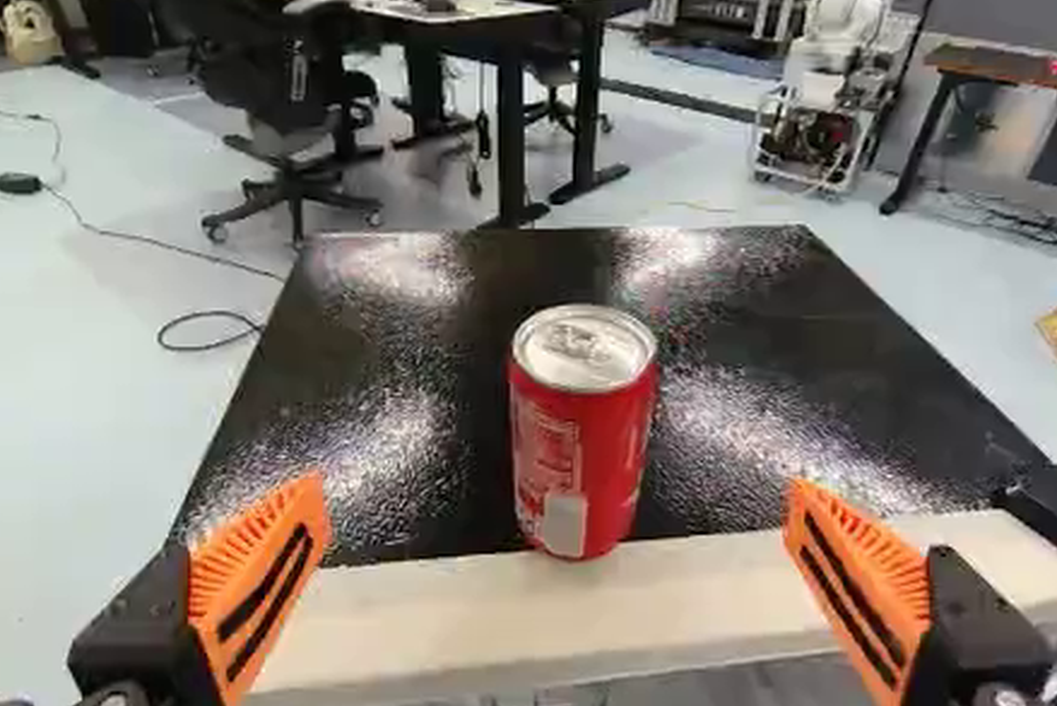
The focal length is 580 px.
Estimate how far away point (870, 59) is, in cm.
269.7
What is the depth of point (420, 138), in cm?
316.4
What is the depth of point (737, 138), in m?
3.484
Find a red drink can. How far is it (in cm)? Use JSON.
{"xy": [583, 444], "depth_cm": 21.6}
